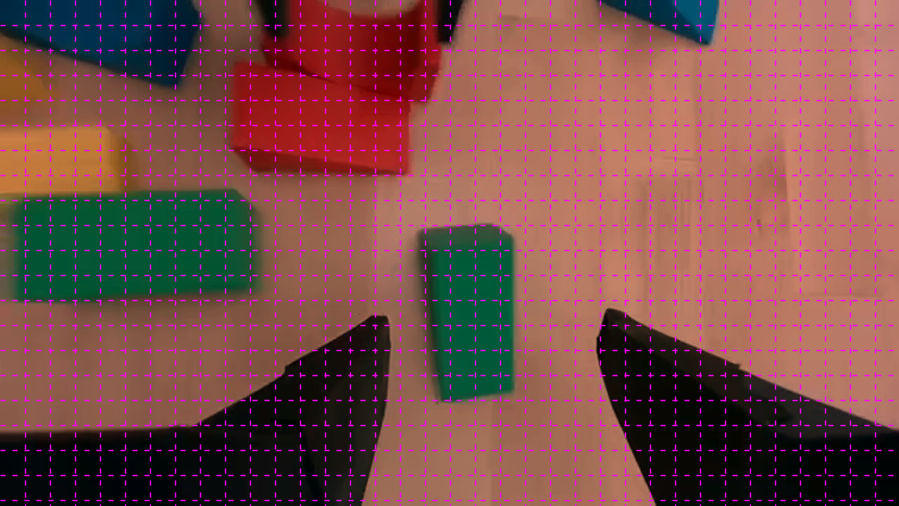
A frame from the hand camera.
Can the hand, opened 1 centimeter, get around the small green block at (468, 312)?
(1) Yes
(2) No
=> 2
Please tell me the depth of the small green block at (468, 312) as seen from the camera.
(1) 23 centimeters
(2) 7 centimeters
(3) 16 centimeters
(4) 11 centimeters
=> 3
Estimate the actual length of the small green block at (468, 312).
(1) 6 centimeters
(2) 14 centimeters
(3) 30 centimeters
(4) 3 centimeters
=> 1
